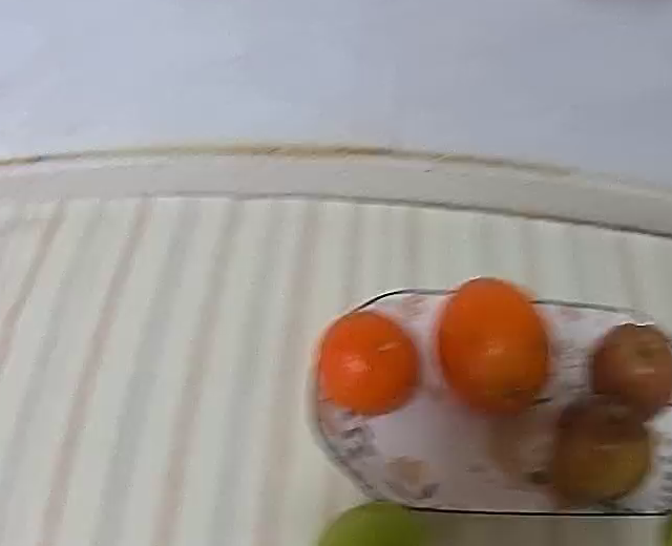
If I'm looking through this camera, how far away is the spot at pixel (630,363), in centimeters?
36.4 centimeters
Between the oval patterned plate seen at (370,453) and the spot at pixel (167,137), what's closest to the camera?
the oval patterned plate seen at (370,453)
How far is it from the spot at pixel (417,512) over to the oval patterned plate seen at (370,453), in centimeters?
4.7 centimeters
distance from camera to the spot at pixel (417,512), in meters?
0.366 meters
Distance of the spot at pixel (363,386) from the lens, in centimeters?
36.4 centimeters
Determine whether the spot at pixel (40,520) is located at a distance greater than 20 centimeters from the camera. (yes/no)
yes
